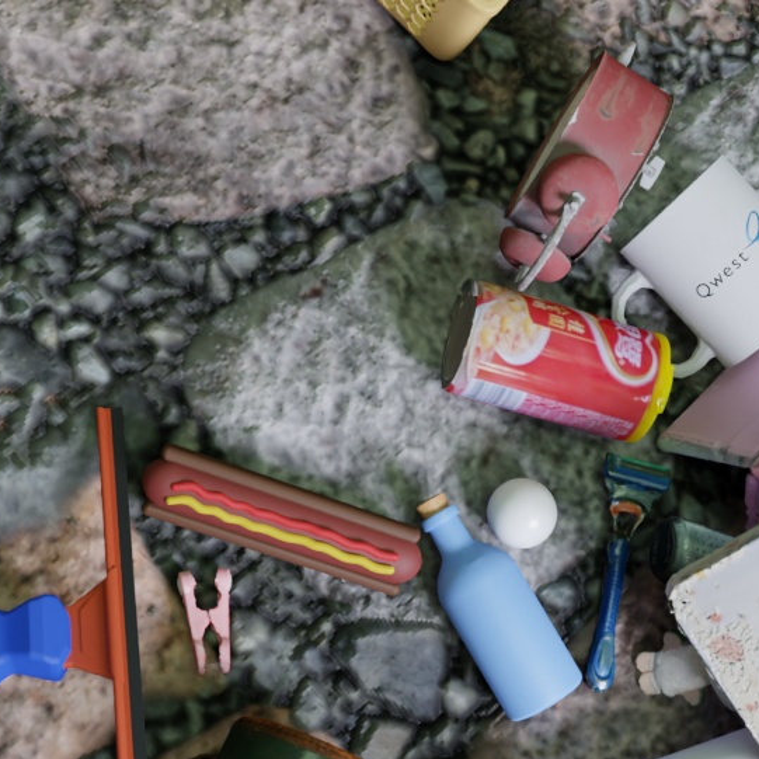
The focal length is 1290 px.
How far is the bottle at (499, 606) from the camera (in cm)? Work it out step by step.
Edge pixels: (428, 499), (552, 706)
Real size ~ 13.5 cm
Size in the image = sqrt((552 - 428)**2 + (706 - 499)**2) = 241 px
Depth = focal length * real size / size in the image = 1290 * 13.5 / 241 = 72.3 cm
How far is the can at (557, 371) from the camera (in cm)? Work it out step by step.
Edge pixels: (447, 331), (668, 399)
Real size ~ 13.3 cm
Size in the image = sqrt((668 - 447)**2 + (399 - 331)**2) = 231 px
Depth = focal length * real size / size in the image = 1290 * 13.3 / 231 = 74.3 cm
